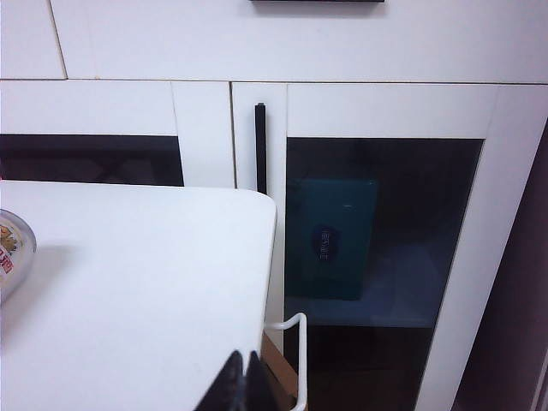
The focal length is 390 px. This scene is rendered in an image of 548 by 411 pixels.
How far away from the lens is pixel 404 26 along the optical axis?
450 millimetres

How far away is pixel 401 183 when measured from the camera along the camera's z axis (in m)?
0.561

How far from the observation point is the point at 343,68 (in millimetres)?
472

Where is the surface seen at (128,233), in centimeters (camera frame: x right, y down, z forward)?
(-14.8, 2.9, 38.6)

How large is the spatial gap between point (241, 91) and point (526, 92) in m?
0.351

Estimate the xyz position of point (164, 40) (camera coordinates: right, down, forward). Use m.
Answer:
(-0.134, -0.192, 0.460)

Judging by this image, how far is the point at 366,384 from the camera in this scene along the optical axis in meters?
0.773

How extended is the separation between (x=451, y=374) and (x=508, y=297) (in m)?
0.205

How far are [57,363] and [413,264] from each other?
1.717 feet

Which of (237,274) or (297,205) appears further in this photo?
(297,205)

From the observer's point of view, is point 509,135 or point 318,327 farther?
point 318,327

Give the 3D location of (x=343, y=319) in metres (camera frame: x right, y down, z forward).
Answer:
(0.116, 0.207, 0.698)

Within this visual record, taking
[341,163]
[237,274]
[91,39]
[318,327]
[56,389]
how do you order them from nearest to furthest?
1. [56,389]
2. [237,274]
3. [91,39]
4. [341,163]
5. [318,327]

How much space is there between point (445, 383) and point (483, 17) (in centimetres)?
62.2

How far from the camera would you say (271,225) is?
407 millimetres

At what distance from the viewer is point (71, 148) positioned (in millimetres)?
528

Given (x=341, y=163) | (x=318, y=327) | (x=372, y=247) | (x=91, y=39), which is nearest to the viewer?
(x=91, y=39)

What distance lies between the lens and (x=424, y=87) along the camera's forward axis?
482mm

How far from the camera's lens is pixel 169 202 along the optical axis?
446 mm

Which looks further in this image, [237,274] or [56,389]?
[237,274]

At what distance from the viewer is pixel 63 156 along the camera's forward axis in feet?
1.750

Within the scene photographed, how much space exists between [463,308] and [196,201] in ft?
1.567

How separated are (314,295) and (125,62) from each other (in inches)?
18.04
